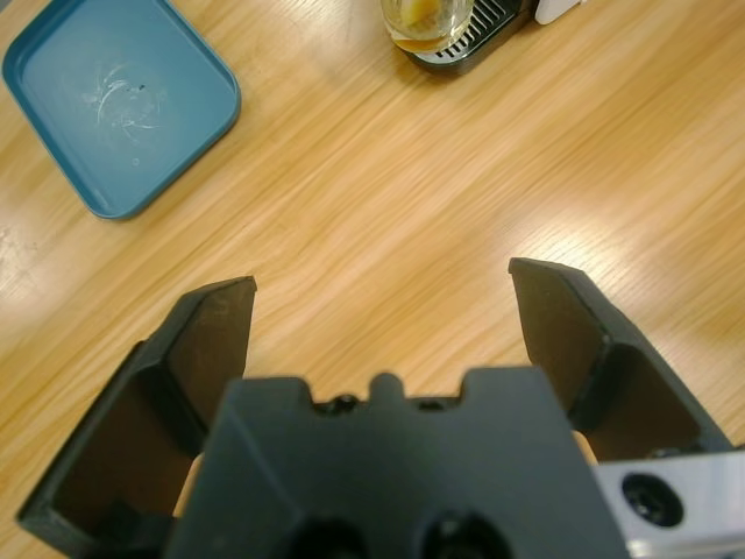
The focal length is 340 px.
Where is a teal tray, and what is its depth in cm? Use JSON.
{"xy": [116, 99], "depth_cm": 30.7}
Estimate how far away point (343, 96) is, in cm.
28.3
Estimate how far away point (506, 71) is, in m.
0.27
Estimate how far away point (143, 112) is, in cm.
30.3
